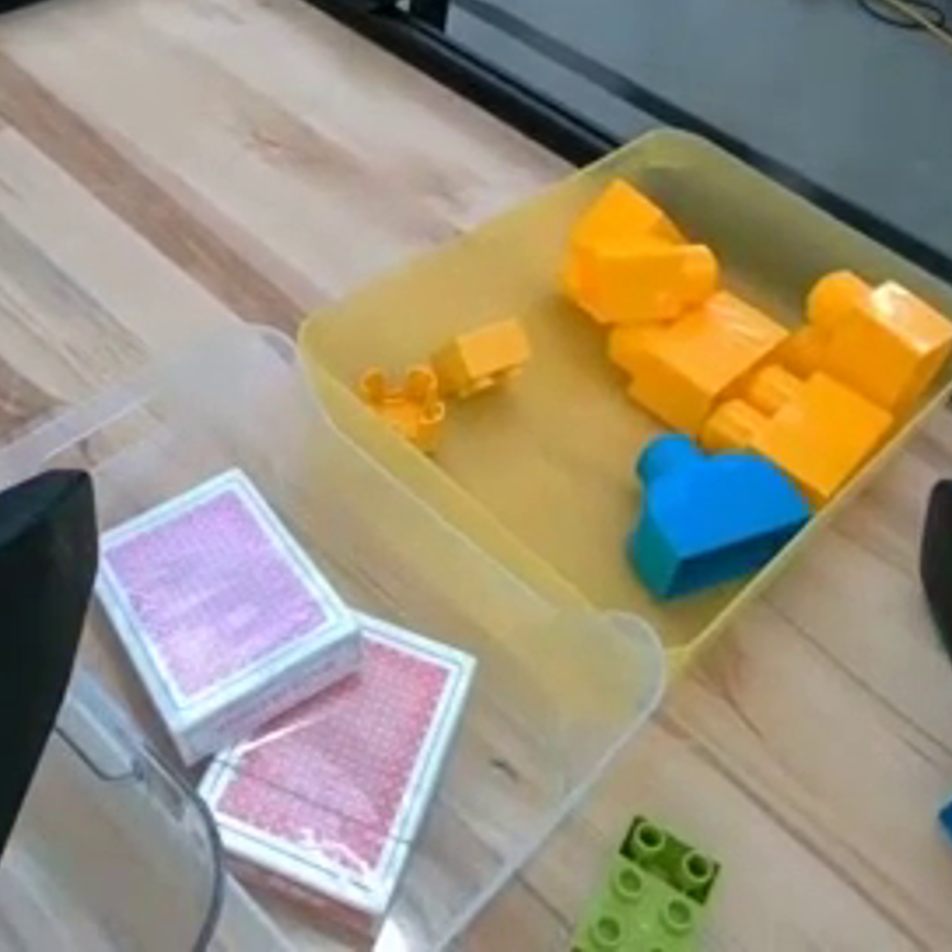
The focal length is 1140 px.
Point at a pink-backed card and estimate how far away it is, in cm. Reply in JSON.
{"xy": [236, 621], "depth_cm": 37.3}
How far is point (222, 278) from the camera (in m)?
0.548
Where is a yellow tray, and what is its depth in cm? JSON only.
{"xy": [530, 474], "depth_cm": 48.3}
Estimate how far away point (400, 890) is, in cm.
35.4
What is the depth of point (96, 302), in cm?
52.5
